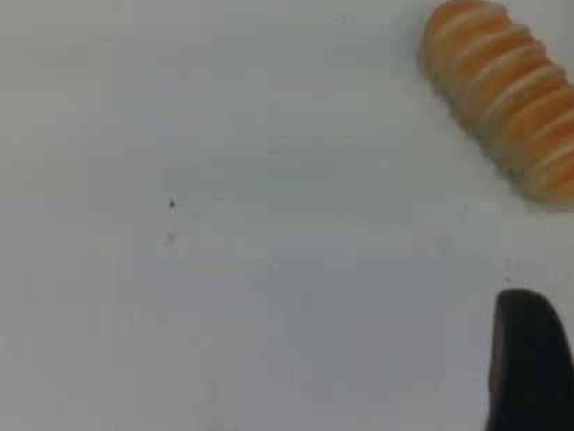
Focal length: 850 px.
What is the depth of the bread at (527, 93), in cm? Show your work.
Physical size ≈ 6.1 cm
Edges: (476, 137), (559, 67)
Size in the image = √((559 - 476)² + (137 - 67)²) = 109 px
Distance from the camera = focal length · physical size / size in the image = 850 · 6.1 / 109 = 47.6 cm
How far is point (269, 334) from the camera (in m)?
0.45
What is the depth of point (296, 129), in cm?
50.8
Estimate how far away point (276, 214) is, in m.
0.48
